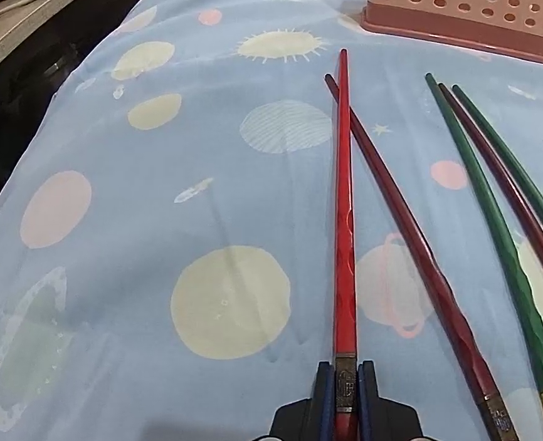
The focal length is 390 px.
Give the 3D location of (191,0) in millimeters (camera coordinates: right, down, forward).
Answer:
(-86, -212, 325)

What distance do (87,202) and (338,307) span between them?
13.4 cm

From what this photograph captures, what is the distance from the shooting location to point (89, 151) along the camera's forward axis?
0.677ft

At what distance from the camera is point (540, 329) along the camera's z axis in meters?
0.12

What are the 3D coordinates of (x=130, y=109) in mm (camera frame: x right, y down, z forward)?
(-91, -71, 227)

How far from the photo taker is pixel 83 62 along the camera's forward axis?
0.960 ft

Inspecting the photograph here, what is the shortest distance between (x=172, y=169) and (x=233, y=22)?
177 millimetres

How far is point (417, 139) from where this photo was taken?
0.615 ft

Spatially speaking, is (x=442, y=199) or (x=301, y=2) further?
(x=301, y=2)

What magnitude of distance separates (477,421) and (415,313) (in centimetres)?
4.6

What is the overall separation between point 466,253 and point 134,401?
141 mm

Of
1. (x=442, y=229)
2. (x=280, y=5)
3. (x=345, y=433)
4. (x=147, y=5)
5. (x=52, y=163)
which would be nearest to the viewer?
(x=345, y=433)

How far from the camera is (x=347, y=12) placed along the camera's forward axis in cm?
30.2

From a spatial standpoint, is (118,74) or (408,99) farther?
(118,74)

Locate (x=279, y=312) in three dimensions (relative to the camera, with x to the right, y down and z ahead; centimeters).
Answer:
(0.2, 3.3, 13.7)

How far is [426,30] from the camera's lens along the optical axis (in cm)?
26.0

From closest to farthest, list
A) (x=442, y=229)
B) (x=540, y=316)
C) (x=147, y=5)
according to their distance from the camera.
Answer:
1. (x=540, y=316)
2. (x=442, y=229)
3. (x=147, y=5)

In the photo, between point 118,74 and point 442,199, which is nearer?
point 442,199

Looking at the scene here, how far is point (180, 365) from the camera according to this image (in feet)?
0.42

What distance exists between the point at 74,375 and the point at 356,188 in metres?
0.14

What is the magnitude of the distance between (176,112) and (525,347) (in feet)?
0.70

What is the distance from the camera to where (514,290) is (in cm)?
12.9

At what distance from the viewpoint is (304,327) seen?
132mm
